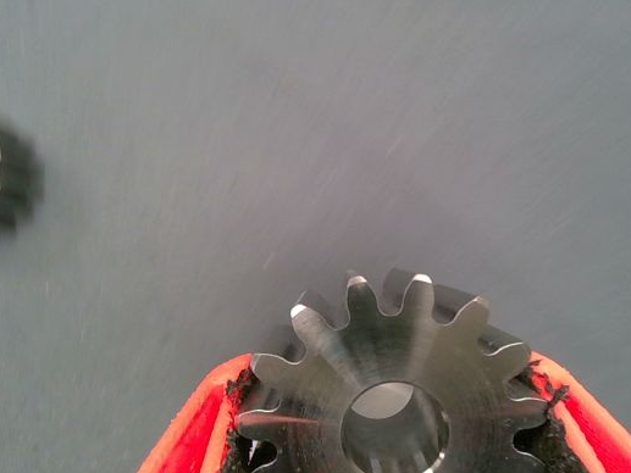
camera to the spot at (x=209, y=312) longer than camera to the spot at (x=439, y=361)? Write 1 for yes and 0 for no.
1
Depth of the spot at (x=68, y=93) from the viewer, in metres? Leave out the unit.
0.173
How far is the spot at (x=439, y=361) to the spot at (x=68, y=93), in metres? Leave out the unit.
0.165
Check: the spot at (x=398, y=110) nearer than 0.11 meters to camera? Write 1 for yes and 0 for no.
0
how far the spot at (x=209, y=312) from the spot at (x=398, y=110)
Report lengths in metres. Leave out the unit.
0.101
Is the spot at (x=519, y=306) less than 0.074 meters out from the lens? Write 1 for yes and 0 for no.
0
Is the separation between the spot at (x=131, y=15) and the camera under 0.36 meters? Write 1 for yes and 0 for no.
1
